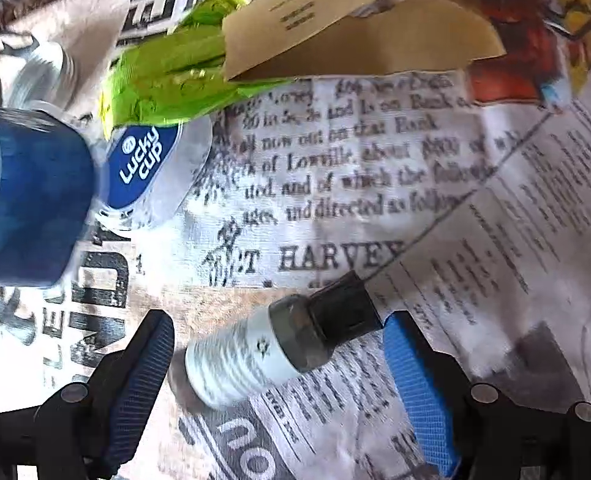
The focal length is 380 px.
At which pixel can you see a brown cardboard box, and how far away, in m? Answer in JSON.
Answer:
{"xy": [348, 16], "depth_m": 0.117}

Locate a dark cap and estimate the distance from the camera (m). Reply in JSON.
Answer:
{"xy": [346, 309], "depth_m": 0.119}

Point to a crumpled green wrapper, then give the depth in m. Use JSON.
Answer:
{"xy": [170, 77], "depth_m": 0.146}

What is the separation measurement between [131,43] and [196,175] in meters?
0.116

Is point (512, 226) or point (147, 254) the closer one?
point (512, 226)

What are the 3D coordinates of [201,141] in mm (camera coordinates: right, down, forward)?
(-41, -44, 159)

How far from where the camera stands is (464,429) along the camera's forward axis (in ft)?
0.226

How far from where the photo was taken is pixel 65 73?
199mm

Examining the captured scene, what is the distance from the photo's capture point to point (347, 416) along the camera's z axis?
12.2cm

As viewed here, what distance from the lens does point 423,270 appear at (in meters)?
0.124

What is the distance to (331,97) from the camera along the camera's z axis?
0.481 feet

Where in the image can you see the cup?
(11,199)

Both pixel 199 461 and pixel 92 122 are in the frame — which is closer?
pixel 199 461

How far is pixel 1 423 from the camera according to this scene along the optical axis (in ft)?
0.199

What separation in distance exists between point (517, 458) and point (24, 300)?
24.0 cm

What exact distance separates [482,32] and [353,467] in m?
0.167

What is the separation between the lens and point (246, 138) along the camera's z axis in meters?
0.153

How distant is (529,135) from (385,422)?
4.66 inches

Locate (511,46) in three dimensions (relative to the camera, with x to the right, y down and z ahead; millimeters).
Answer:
(95, -82, 128)

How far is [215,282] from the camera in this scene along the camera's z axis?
0.478 ft

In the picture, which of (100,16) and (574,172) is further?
(100,16)
